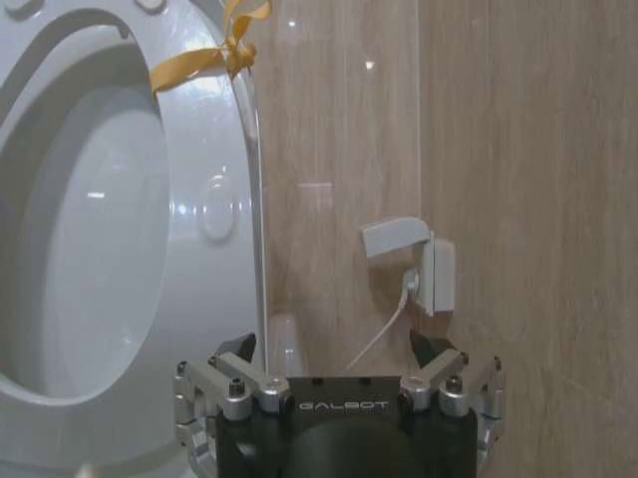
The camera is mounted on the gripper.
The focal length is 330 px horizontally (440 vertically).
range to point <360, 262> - 65.4 cm
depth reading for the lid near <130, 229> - 36.1 cm
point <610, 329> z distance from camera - 28.0 cm
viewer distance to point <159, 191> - 36.4 cm
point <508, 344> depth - 41.2 cm
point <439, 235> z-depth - 60.2 cm
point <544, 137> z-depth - 35.7 cm
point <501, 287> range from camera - 42.7 cm
